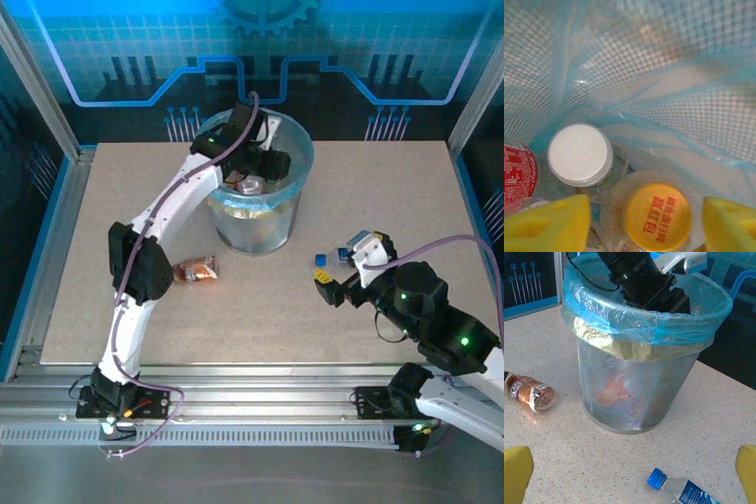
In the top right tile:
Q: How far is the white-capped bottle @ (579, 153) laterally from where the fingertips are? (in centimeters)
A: About 4.1 cm left, I think.
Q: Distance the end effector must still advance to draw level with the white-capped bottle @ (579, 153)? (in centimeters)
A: That'd be 4.6 cm.
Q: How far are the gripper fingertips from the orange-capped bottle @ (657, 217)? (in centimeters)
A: About 0.7 cm.
